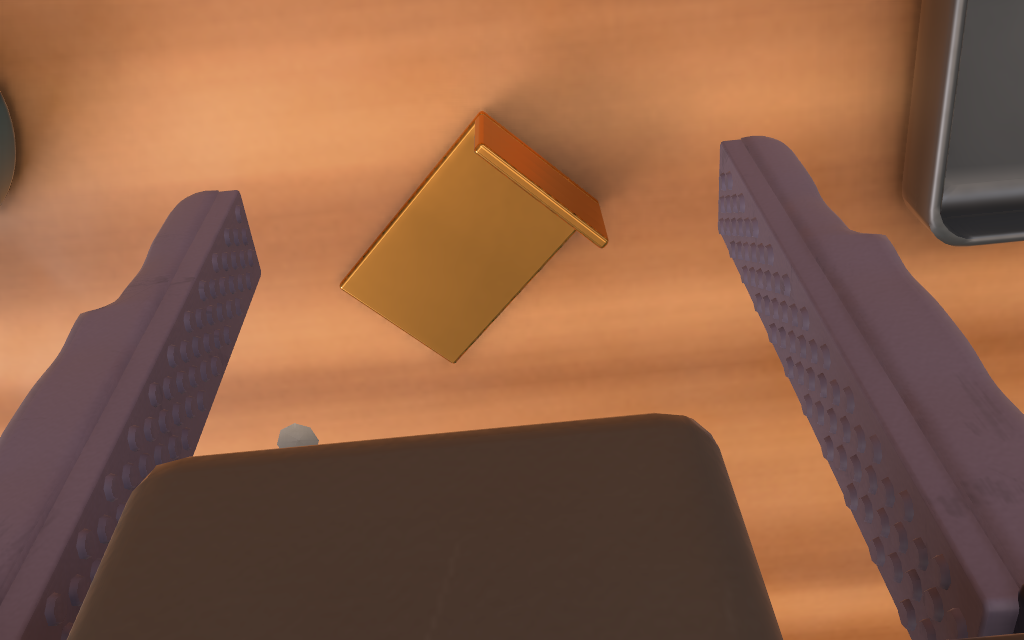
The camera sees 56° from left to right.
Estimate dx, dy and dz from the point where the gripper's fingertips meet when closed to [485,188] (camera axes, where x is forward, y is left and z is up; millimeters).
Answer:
(70, 2, 13)

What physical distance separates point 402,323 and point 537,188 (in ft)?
0.202

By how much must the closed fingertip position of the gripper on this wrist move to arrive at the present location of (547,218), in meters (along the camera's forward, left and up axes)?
(0.074, -0.014, 0.006)

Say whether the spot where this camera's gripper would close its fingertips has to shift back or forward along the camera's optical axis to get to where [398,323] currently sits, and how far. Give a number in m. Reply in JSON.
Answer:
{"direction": "forward", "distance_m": 0.088}

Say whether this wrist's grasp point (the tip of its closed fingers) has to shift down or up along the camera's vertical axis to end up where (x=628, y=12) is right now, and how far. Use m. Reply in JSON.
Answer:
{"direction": "up", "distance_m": 0.051}

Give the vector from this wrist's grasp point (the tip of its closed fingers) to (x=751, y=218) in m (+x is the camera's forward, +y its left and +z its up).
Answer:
(-0.023, -0.041, -0.004)

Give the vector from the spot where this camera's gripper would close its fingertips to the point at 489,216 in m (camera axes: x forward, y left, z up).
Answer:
(0.074, 0.001, 0.007)

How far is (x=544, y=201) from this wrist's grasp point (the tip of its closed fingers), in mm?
50

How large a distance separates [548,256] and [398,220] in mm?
39

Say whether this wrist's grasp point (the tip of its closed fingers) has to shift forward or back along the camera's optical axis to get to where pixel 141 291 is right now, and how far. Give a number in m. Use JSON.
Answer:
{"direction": "back", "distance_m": 0.033}

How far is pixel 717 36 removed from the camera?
0.734 ft

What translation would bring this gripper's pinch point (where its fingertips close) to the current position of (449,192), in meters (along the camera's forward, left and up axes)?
(0.070, 0.010, 0.012)

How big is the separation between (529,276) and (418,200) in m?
0.035

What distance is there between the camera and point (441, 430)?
276 millimetres

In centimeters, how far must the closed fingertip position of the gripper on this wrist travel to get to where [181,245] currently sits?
5.1

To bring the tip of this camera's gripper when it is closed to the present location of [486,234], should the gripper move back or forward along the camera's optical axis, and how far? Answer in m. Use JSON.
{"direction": "forward", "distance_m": 0.076}

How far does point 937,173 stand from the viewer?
21.8 cm

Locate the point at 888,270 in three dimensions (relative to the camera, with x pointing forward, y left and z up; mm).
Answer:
(121, -47, 6)

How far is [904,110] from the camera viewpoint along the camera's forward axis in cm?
23.3

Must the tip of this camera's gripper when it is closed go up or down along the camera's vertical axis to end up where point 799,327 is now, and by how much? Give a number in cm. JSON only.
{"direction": "down", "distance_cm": 2.0}
